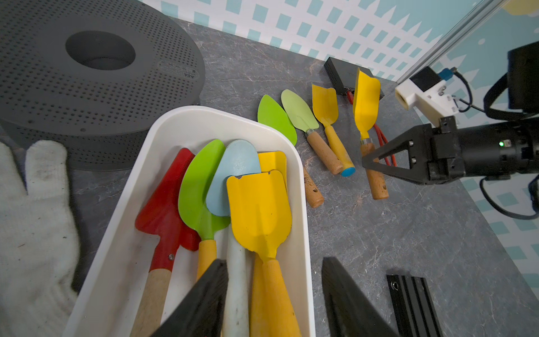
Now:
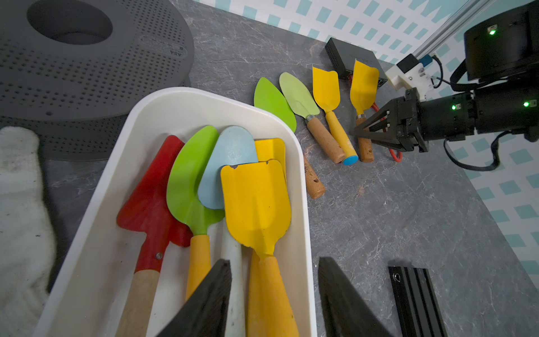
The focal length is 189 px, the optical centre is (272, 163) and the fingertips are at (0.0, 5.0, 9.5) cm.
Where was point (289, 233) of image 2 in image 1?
[290, 239]
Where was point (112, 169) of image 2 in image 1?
[134, 179]
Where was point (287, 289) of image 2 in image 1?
[288, 292]
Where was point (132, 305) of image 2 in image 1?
[148, 299]
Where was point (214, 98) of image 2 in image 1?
[222, 114]
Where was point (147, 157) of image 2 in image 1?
[162, 167]
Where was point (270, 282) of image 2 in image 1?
[273, 283]
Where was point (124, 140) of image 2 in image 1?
[145, 152]
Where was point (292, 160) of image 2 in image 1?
[293, 171]
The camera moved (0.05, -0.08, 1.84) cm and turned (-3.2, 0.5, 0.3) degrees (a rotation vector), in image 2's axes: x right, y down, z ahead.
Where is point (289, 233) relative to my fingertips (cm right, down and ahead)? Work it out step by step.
In image 1: (290, 239)
Lens distortion: small
Corrected for the turn = (290, 239) rotated by (3.2, -0.5, -0.3) degrees = (288, 227)
Disparity in y = 227 - 233 = -6 px, too small to triangulate
Estimated depth ≈ 19.0 cm
Right of the camera ≈ 1.8 cm
Down from the camera ≈ 6.6 cm
Offset = (right, down, depth) - fingertips = (1.8, 6.6, 19.0) - (0.0, 5.0, 9.5) = (1.8, 1.6, 9.5) cm
Would the fingertips close on that exact spot? no
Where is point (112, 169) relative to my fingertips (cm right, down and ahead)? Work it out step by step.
In image 1: (134, 179)
Lens distortion: small
Corrected for the turn = (134, 179) rotated by (3.2, -0.5, -0.3) degrees = (132, 169)
Disparity in x = 132 - 112 = 20 px
Pixels from centre = 132 - 272 = -140 px
Depth = (focal length * move right - pixels from centre * move ahead) / disparity = (189 * 0.05 - (-140) * 1.84) / 20 = (9.45 - (-257.6)) / 20 = 267.05 / 20 = 13.4 cm
Right of the camera = (x - centre x) * depth / focal length = (112 - 272) * 13.4 / 189 = -11.3 cm
Down from the camera = (y - centre y) * depth / focal length = (169 - 163) * 13.4 / 189 = 0.4 cm
Offset = (right, down, depth) - fingertips = (-11.3, 0.4, 13.4) - (0.0, 5.0, 9.5) = (-11.3, -4.6, 3.9) cm
Would the fingertips close on that exact spot? no
